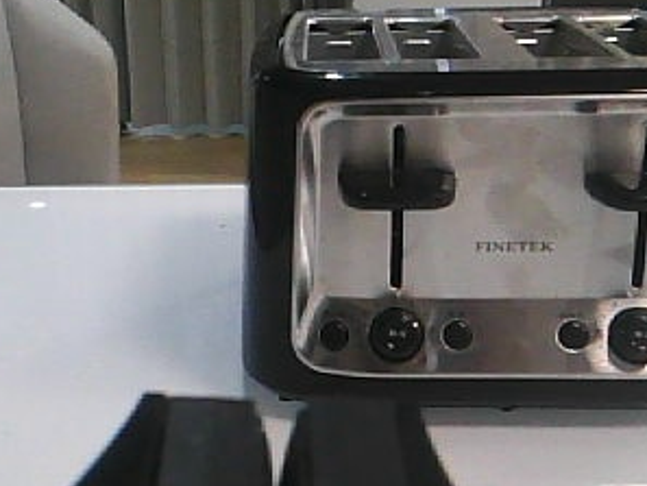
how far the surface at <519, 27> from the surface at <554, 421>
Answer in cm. Approximately 24.1 centimetres.
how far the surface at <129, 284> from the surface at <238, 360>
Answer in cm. Approximately 14.3 centimetres.
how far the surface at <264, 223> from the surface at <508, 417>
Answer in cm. Approximately 15.8 centimetres.
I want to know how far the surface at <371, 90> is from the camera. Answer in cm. Approximately 48.7 centimetres.
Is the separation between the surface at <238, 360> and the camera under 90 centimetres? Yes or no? Yes.
